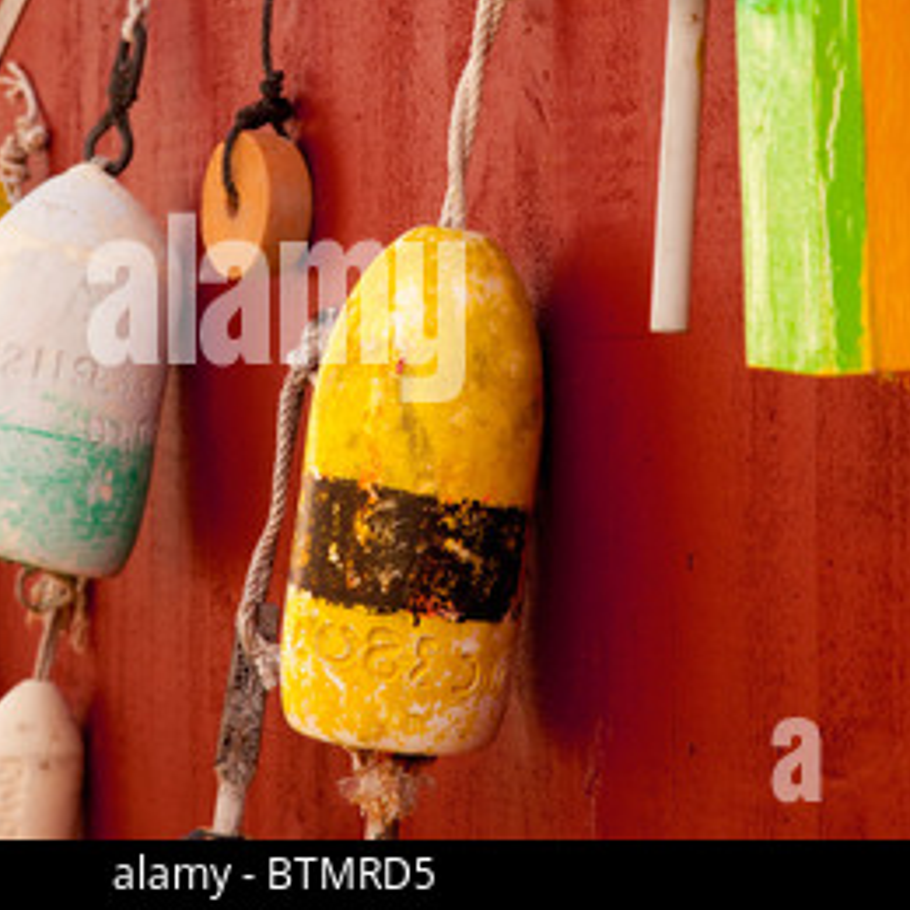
> How far would I have to move to get from pixel (708, 351) to the knotted rope at (474, 71) in a straight line?
[1] 0.4 m
[2] 0.1 m
[3] 0.6 m
[4] 0.2 m
[4]
> How far would I have to move to get from pixel (15, 491) to the wooden buoy at (414, 502) in a straight line?
[1] 0.2 m
[2] 0.1 m
[3] 0.4 m
[4] 0.7 m
[3]
> How far would I have to move to get from pixel (750, 719) to pixel (54, 148) in a straight line?
[1] 0.8 m
[2] 1.7 m
[1]
> From this vantage point, how far off is the knotted rope at (474, 71)?
[1] 1.8 m
[2] 1.0 m
[1]
